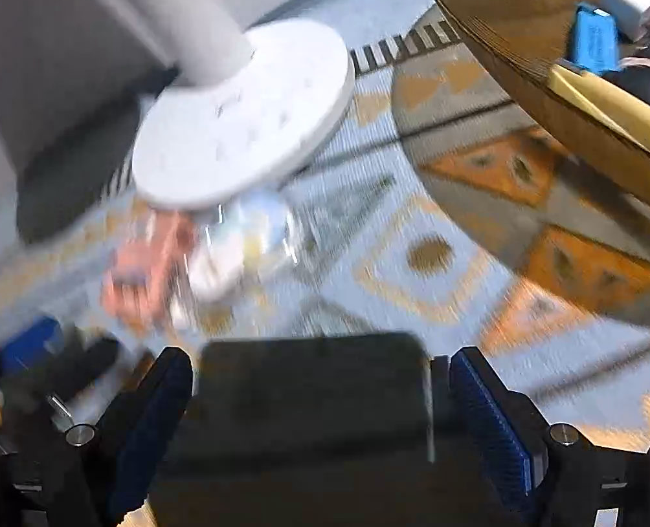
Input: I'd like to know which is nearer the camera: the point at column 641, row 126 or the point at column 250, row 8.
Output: The point at column 641, row 126.
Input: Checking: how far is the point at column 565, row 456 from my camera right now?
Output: ~6.4 centimeters.
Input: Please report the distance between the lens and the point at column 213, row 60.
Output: ~22.1 centimeters.
